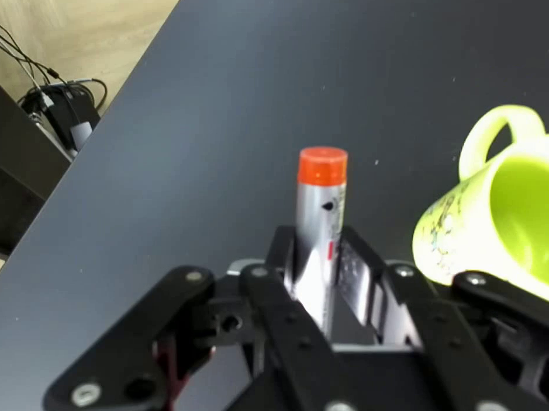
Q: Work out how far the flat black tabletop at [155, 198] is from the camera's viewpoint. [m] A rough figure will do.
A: About 0.31 m from the camera.
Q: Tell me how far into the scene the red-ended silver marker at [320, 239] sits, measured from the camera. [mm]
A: 154 mm, roughly.
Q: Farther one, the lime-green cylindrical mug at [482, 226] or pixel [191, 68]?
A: Pixel [191, 68] is the farther one.
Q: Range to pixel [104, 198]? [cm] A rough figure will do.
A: I'd say 31 cm.
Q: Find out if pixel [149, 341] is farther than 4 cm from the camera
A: Yes
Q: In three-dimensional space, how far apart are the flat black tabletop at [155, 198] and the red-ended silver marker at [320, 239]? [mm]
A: Somewhere around 190 mm.
